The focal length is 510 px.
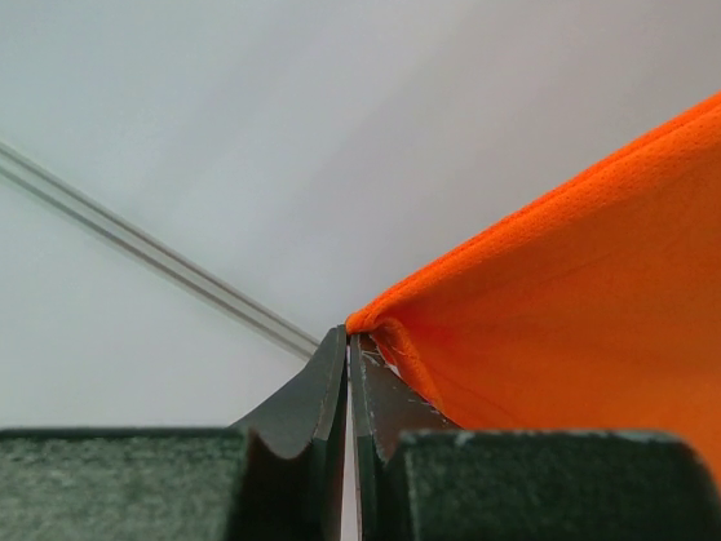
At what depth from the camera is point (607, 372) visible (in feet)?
0.603

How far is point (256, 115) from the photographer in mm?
595

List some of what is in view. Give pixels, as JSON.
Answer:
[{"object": "cloth", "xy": [610, 285]}]

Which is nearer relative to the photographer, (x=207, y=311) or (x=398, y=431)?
(x=398, y=431)

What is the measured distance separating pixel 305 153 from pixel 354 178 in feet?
0.234

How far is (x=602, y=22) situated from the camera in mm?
571

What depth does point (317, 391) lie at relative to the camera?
0.094 metres

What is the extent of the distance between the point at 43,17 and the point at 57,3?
0.075 ft

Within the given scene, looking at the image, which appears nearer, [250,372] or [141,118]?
[141,118]

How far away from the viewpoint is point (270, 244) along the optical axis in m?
0.701

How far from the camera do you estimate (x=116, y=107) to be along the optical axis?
1.894ft

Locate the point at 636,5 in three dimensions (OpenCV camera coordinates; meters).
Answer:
(0.306, -0.293, 0.565)

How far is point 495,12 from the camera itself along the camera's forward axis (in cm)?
55.4

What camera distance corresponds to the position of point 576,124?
2.102 ft

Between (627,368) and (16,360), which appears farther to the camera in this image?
(16,360)

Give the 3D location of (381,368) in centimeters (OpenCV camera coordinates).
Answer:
(0.5, 2.1, 10.8)

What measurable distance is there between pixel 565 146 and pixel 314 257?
36.4 centimetres

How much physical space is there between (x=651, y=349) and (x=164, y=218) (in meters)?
0.611
